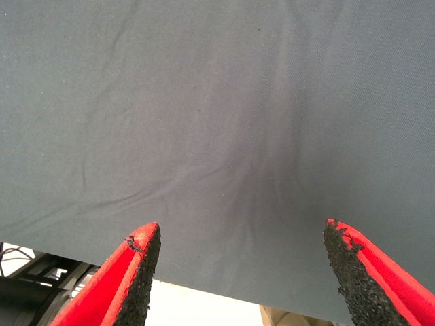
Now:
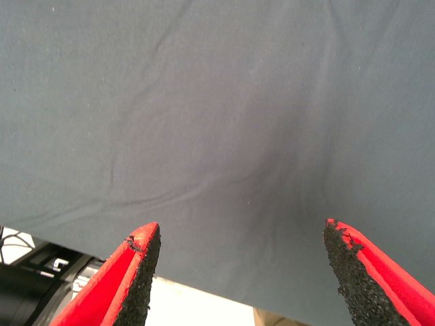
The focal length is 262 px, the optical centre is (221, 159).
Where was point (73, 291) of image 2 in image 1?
[71, 298]
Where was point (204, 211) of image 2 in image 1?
[180, 206]
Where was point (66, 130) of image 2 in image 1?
[34, 135]
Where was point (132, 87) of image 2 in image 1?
[93, 87]
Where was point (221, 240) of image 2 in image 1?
[200, 235]
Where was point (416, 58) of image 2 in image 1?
[376, 34]
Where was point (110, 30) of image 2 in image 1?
[65, 31]
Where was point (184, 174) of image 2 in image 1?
[155, 170]
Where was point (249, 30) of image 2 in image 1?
[203, 20]
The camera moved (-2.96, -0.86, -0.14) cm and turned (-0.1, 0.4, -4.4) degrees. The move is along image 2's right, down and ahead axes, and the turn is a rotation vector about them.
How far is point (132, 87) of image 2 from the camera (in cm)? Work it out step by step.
Same point in image 1: (93, 87)
Lens distortion: small
Corrected for the turn = (93, 87) rotated by (0.1, -0.4, 4.4) degrees = (97, 77)
Shift in x = 97 − 132 = -35 px
Pixels from centre = 97 − 221 = -124 px
Depth = (focal length × move right − pixels from centre × move ahead) ÷ shift = (262 × (-2.96) − (-124) × (-0.14)) ÷ (-35) = (-775.52 − 17.36) ÷ (-35) = -792.88 ÷ (-35) = 22.7 cm
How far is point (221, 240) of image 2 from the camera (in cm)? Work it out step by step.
Same point in image 1: (200, 235)
Lens distortion: small
Corrected for the turn = (200, 235) rotated by (0.1, -0.4, 4.4) degrees = (192, 233)
Shift in x = 192 − 221 = -29 px
Pixels from centre = 192 − 221 = -29 px
Depth = (focal length × move right − pixels from centre × move ahead) ÷ shift = (262 × (-2.96) − (-29) × (-0.14)) ÷ (-29) = (-775.52 − 4.06) ÷ (-29) = -779.58 ÷ (-29) = 26.9 cm
